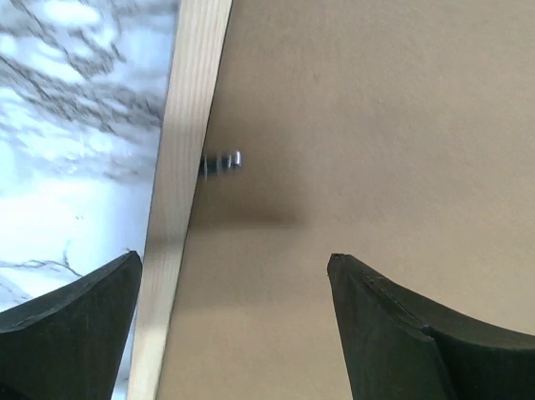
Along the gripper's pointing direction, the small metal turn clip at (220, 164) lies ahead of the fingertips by 53 mm.
